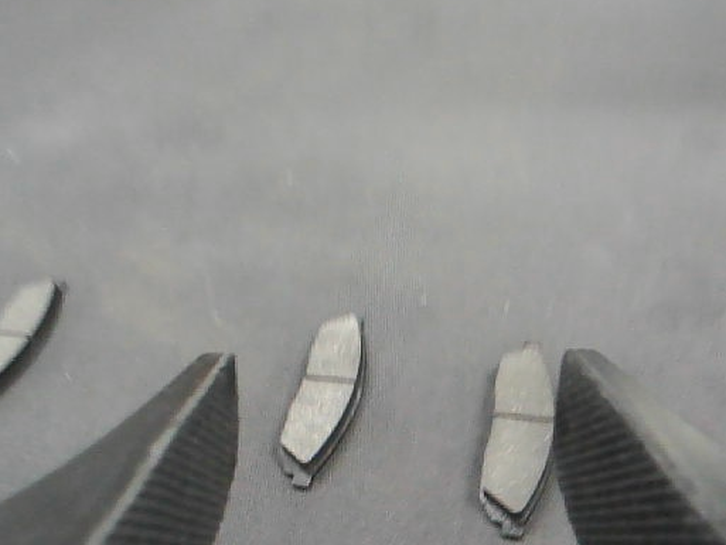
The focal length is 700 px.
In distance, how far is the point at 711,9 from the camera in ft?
2.237

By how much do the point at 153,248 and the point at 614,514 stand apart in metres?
0.496

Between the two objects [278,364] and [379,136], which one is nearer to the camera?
[278,364]

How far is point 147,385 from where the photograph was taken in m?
0.461

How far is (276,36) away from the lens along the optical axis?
770mm

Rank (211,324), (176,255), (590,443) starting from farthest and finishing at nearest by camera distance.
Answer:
(176,255) > (211,324) > (590,443)

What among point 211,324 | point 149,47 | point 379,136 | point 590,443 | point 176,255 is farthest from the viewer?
point 149,47

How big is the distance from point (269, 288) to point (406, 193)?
13.4cm

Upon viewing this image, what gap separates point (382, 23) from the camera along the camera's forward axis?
0.757 metres

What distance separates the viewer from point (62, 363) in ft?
1.593

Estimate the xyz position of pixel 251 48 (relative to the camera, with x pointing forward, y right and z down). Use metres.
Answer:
(0.757, -0.122, -0.244)

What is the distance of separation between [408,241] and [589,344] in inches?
5.96

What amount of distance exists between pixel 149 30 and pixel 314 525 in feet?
2.135

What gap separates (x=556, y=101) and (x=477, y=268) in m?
0.218

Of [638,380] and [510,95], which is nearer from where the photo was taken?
[638,380]

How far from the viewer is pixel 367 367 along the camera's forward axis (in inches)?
17.44

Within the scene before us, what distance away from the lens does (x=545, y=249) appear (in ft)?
1.600

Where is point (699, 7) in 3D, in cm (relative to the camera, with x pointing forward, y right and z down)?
(68.7, 34.2, -26.9)

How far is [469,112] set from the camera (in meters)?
0.618

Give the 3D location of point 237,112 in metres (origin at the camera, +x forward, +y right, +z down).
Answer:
(0.672, -0.121, -0.154)

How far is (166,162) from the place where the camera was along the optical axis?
631 millimetres

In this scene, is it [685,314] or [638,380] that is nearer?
[638,380]
